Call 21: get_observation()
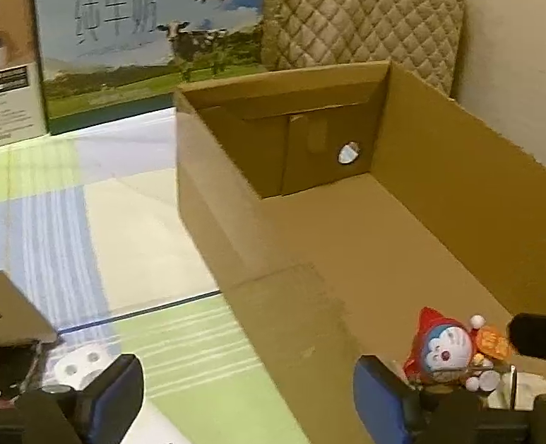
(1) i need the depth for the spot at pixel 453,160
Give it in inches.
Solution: 17.2
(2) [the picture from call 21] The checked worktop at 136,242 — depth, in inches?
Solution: 17.5
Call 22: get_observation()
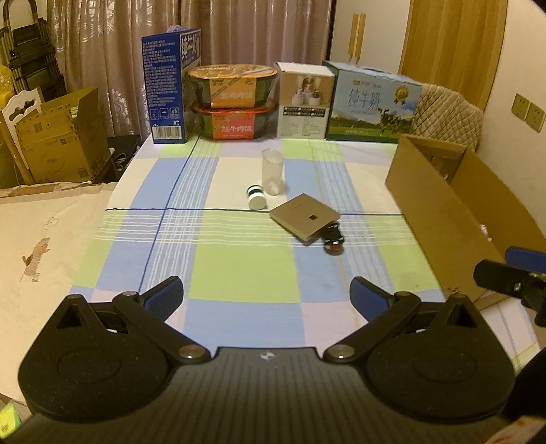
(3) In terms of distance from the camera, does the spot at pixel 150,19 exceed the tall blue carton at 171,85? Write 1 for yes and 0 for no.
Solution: 1
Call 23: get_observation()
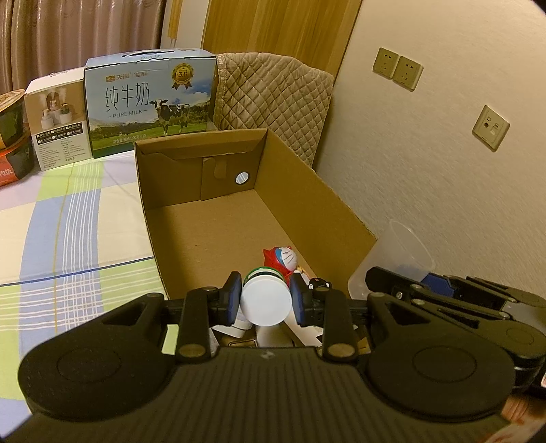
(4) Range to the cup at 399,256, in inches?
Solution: 6.4
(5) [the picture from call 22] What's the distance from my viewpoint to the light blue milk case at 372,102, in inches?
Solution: 23.0
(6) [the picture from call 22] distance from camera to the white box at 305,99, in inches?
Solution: 22.5
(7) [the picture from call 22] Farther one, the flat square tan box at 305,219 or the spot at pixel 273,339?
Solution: flat square tan box at 305,219
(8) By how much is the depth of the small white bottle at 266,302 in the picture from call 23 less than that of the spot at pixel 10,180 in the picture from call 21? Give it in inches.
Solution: 14.3
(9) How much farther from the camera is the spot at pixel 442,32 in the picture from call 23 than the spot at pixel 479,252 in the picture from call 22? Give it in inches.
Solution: 7.2
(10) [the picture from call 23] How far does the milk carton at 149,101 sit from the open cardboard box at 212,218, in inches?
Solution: 11.1
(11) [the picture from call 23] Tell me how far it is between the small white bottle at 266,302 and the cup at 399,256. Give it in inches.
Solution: 4.0
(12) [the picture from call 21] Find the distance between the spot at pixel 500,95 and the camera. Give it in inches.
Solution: 36.5
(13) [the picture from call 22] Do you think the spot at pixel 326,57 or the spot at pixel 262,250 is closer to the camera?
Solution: spot at pixel 262,250
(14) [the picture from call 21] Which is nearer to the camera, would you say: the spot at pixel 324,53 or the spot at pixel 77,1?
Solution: spot at pixel 77,1
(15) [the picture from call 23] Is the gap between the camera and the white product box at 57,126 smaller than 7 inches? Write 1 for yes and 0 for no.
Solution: 0
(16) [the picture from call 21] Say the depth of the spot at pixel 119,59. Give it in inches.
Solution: 21.7
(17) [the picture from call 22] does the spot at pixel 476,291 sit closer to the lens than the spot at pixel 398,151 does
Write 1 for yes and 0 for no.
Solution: 1
